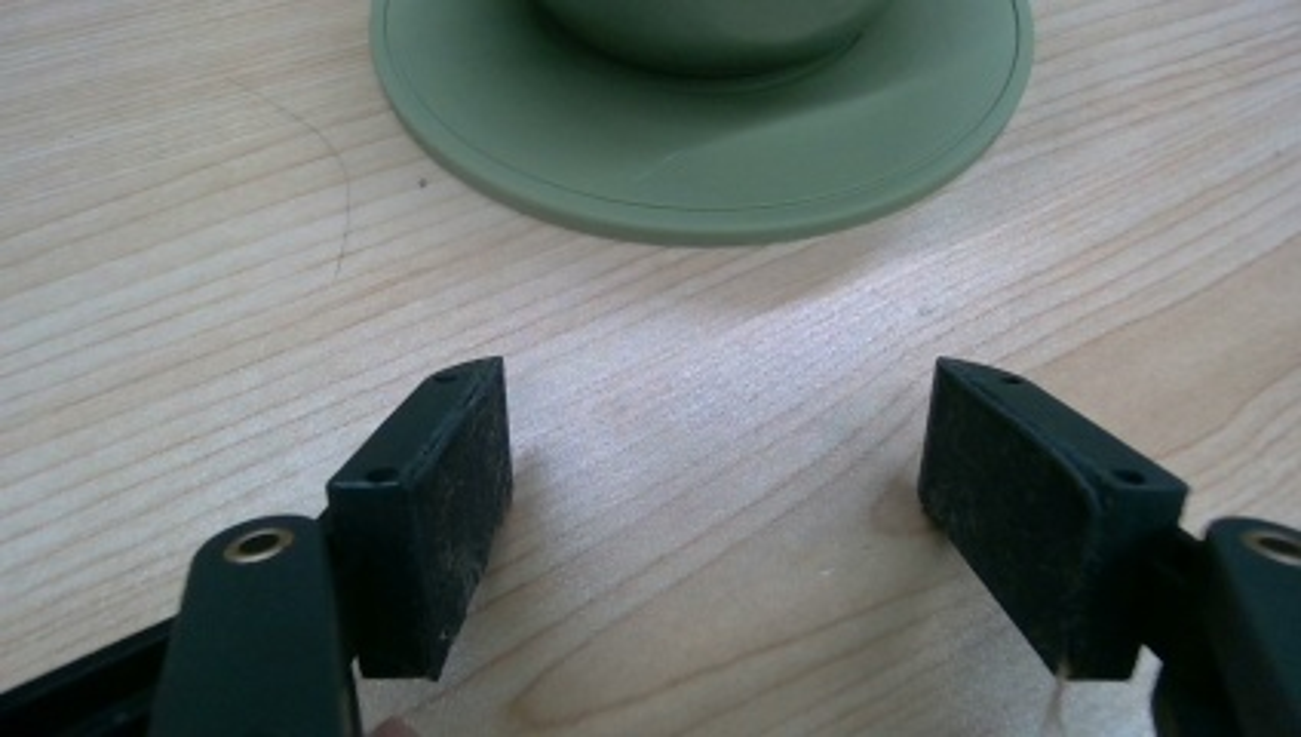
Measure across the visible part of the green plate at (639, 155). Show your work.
Physical size ~ 12.9 cm
Opposite edges: (403, 121), (1004, 121)
Size in pixels = 1004 - 403 = 601 px
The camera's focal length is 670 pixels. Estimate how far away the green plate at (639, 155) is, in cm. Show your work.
Distance from the camera = focal length * physical size / size in pixels = 670 * 12.9 / 601 = 14.4 cm
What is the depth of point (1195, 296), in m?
0.124
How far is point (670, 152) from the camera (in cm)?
13.7
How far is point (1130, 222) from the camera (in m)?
0.133
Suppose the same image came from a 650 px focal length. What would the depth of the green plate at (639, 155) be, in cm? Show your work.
Distance from the camera = focal length * physical size / size in pixels = 650 * 12.9 / 601 = 14.0 cm
